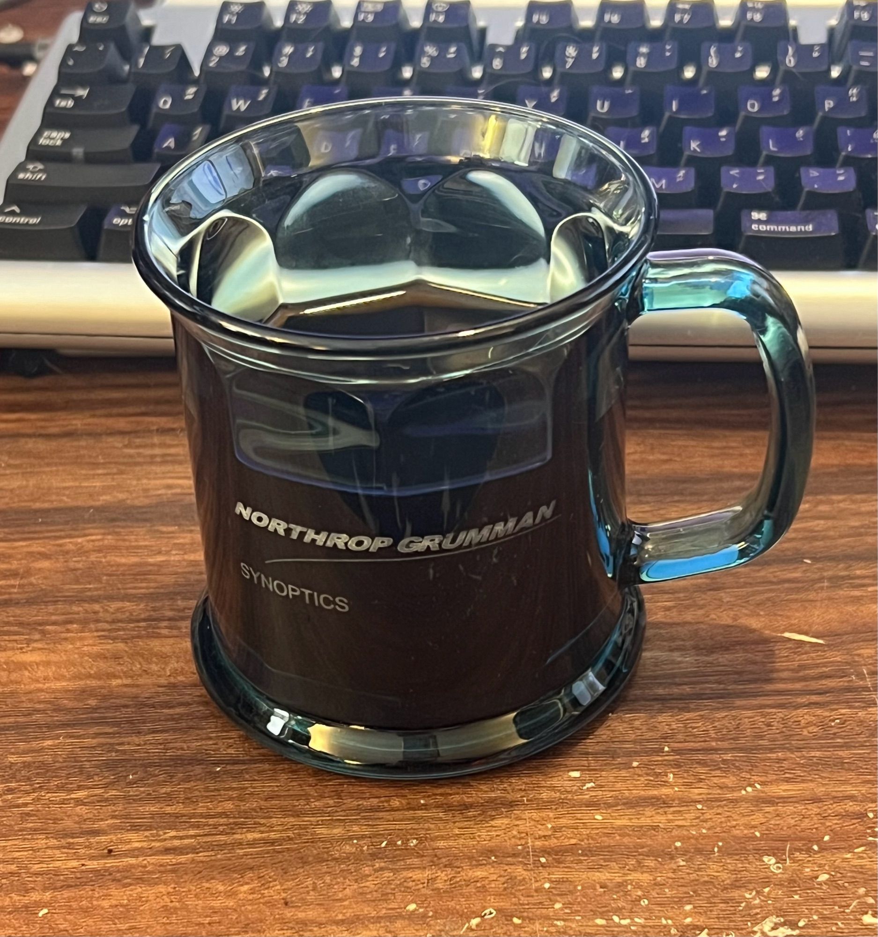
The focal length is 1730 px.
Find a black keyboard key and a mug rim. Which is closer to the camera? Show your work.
Black keyboard key: at (78, 182), depth ≈ 44.7 cm
Mug rim: at (394, 342), depth ≈ 28.7 cm
Depths: 28.7 < 44.7
Closer: mug rim
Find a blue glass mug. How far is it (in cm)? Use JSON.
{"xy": [433, 426], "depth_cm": 30.8}
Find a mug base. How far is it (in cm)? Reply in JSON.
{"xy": [428, 741], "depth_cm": 34.1}
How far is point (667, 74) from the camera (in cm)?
47.7
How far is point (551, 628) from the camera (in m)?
0.338
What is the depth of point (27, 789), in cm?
34.1
